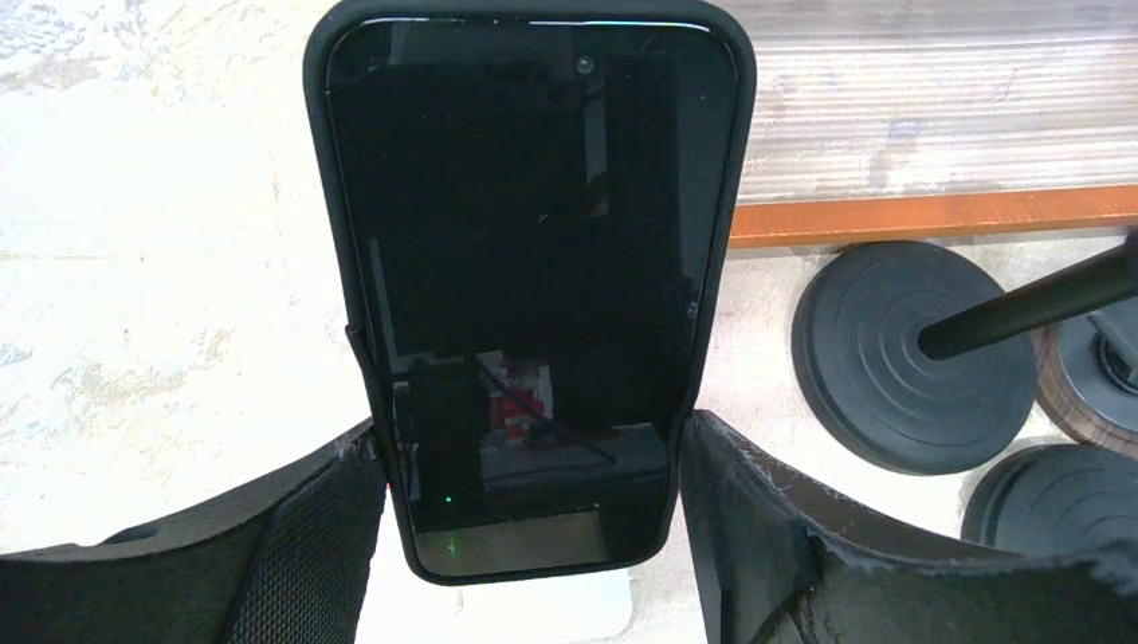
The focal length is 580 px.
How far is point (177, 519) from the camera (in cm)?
8.2
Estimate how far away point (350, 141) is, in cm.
9.1
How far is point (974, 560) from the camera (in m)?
0.06
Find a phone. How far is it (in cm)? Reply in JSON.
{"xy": [532, 130], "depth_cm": 9.4}
